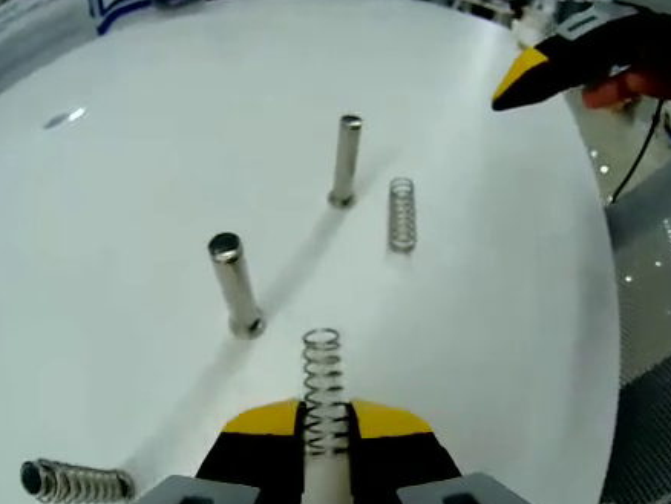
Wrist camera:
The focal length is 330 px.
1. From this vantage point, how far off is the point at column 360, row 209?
Roughly 8.0 inches.
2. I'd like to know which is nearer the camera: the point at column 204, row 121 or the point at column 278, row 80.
It's the point at column 204, row 121.
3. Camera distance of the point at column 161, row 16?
Roughly 25.7 inches from the viewpoint.
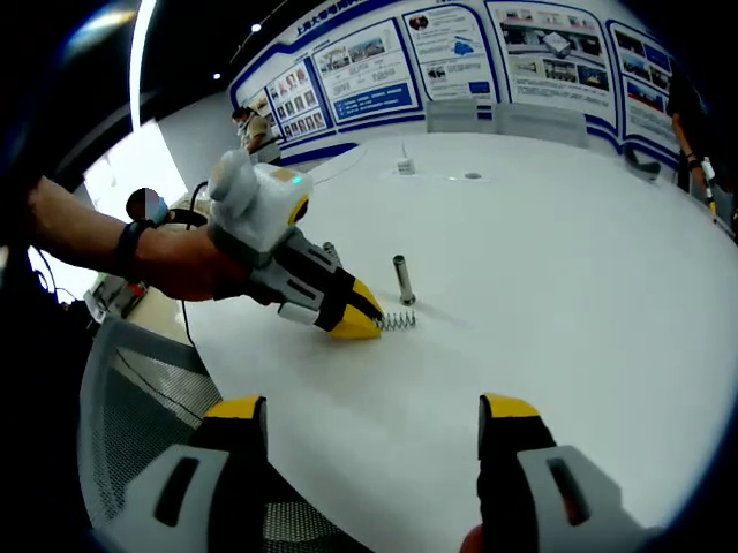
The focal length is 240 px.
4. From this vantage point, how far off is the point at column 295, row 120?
Roughly 108.7 inches.
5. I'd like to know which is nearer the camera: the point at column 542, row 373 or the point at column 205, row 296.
It's the point at column 542, row 373.
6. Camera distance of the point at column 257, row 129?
Roughly 71.3 inches from the viewpoint.
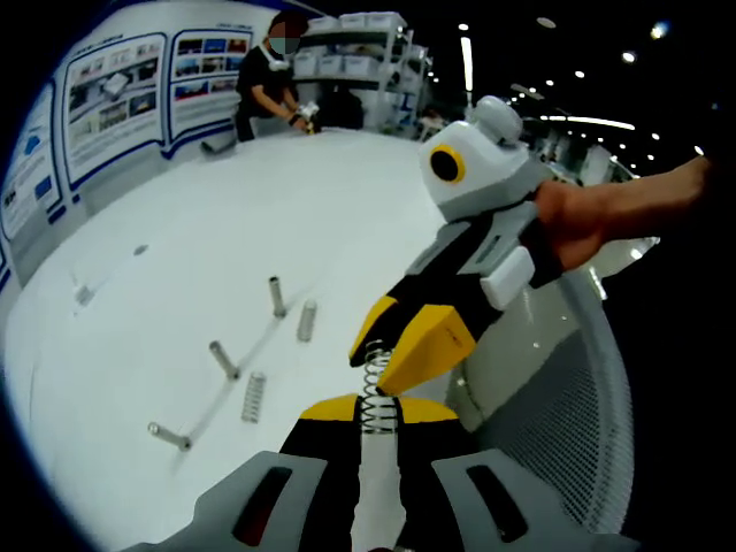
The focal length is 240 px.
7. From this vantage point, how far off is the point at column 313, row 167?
Roughly 29.1 inches.
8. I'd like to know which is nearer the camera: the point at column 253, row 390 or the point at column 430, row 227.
It's the point at column 253, row 390.
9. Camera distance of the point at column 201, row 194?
Roughly 20.7 inches from the viewpoint.
